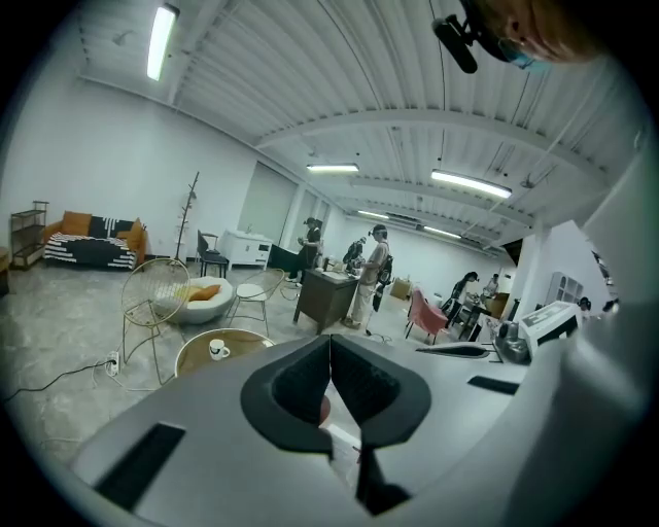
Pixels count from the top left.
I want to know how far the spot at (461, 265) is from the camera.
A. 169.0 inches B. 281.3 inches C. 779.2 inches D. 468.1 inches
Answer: A
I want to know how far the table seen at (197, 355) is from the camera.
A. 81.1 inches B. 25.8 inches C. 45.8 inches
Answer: B
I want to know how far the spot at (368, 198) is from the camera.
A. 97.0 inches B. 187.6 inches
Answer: B
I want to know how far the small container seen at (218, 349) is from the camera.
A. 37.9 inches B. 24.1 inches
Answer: B
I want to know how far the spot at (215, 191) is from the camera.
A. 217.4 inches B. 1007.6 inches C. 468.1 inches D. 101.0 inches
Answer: D
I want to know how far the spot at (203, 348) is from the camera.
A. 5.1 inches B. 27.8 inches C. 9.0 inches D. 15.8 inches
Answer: B
